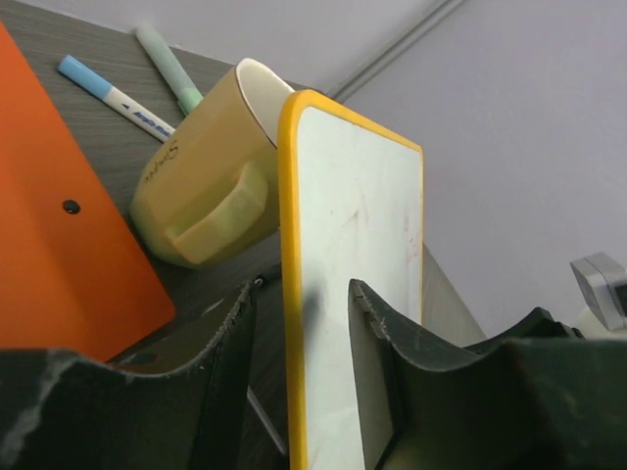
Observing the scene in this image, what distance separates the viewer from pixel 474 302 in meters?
0.809

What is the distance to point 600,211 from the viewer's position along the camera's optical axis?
69.3 centimetres

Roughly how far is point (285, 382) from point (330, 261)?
135 millimetres

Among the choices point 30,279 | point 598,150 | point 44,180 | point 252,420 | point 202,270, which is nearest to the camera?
point 30,279

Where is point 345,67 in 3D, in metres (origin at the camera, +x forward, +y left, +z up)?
(0.729, -0.059, 0.324)

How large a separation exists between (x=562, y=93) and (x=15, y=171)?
31.29 inches

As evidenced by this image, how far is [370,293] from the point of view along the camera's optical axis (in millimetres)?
124

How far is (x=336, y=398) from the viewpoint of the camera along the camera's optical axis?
17.0 cm

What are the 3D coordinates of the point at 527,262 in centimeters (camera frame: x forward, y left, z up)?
(75.6, -42.2, -5.1)

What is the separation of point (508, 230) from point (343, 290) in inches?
27.08

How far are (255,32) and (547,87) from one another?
539mm

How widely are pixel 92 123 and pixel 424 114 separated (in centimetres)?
65.4

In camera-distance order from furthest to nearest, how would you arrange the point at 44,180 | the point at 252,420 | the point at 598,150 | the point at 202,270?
1. the point at 598,150
2. the point at 202,270
3. the point at 252,420
4. the point at 44,180

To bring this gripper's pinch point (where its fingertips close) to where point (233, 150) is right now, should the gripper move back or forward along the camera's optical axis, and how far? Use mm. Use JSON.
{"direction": "forward", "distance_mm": 25}

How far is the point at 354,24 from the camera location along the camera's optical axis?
584 mm

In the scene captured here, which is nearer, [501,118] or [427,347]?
[427,347]

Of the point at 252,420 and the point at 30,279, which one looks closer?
the point at 30,279

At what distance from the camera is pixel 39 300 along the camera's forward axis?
0.157 m

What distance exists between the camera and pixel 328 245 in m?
0.160

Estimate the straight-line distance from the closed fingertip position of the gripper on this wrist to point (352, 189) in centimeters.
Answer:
6.0

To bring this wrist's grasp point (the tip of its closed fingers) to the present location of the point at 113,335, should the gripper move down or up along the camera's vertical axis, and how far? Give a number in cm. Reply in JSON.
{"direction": "down", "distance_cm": 2.7}

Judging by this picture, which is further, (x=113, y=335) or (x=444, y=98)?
(x=444, y=98)

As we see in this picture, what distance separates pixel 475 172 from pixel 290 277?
2.337ft

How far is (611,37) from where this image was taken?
2.076ft

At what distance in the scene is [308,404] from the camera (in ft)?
0.473

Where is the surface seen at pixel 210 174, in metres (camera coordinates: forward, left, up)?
(0.181, 0.049, 0.029)

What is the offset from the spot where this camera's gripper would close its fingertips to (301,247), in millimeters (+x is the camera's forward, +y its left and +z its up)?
(-13, 1, 15)
